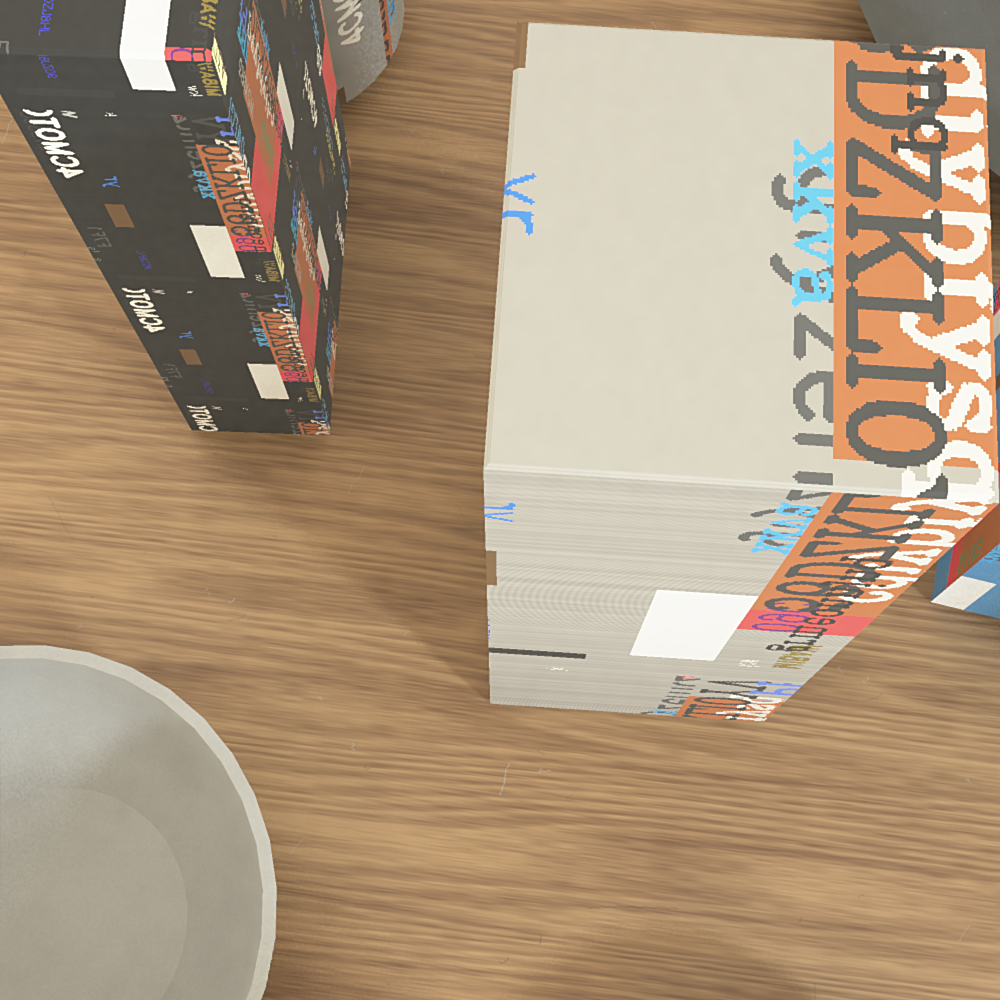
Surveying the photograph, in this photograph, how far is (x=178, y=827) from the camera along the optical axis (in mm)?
370

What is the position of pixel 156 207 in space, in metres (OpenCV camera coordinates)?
(-0.065, -0.056, 0.288)

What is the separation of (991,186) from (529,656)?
0.211 meters

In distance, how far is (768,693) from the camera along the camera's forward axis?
0.348 meters

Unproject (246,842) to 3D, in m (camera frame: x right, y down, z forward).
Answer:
(-0.059, 0.079, 0.349)

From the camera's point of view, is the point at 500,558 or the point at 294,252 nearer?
the point at 500,558

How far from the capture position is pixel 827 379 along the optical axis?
208 mm

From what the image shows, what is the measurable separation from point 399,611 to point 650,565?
0.158m

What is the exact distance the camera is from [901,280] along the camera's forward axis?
213 millimetres

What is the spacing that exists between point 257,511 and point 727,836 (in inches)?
5.85

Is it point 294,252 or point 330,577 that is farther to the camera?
point 330,577

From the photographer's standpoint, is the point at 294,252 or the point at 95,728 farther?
the point at 95,728

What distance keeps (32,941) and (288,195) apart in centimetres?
19.0

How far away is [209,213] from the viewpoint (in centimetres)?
28.9

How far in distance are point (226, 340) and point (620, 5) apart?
7.08 inches

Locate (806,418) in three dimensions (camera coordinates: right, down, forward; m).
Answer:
(0.042, -0.011, 0.207)

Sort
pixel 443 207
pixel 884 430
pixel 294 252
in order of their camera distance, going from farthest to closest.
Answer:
pixel 443 207, pixel 294 252, pixel 884 430

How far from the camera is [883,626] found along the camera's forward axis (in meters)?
0.394

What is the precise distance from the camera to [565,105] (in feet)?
0.725

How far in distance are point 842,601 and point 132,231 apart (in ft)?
0.505

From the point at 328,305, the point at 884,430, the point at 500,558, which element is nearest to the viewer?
the point at 884,430

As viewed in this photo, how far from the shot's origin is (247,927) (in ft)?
1.142

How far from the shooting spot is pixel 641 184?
8.55 inches
